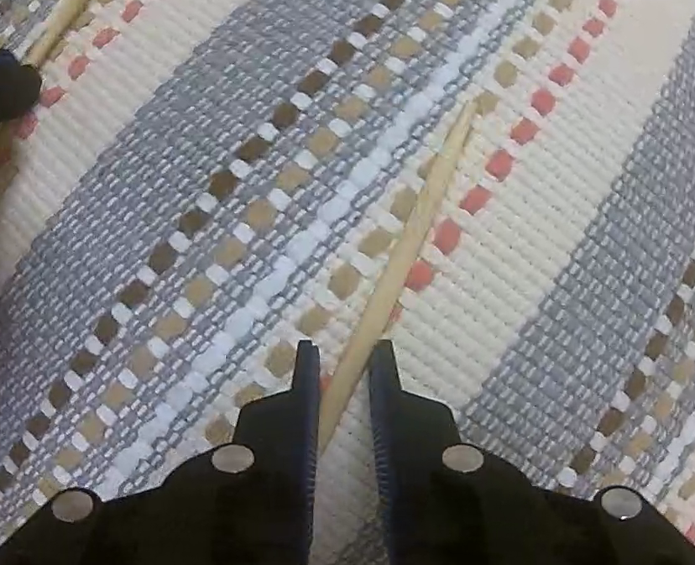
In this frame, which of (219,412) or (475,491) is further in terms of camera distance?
(219,412)

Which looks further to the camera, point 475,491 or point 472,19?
point 472,19

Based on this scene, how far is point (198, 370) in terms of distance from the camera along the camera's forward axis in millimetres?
120

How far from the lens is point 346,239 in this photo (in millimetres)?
124

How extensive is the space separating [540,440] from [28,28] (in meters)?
0.201

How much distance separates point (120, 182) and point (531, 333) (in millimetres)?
113

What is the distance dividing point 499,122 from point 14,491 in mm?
170

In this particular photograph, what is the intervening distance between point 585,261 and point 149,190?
114 mm

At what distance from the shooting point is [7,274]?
0.124 meters

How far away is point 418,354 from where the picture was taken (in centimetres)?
12.1

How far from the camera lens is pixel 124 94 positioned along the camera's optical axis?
130mm

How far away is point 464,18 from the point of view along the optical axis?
0.131 m

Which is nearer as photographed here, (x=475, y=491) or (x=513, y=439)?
(x=475, y=491)

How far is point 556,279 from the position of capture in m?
0.122

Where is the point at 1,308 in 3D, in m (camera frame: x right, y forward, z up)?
(-0.098, 0.123, -0.010)

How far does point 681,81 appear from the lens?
12.9 cm

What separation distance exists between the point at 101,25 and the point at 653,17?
0.590 ft

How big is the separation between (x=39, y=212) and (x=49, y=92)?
0.127ft

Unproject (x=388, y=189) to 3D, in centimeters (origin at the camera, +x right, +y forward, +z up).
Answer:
(1.0, 12.5, 2.3)

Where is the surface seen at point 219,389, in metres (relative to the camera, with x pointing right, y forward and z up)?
(-0.030, 0.119, -0.026)

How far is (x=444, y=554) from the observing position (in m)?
0.069
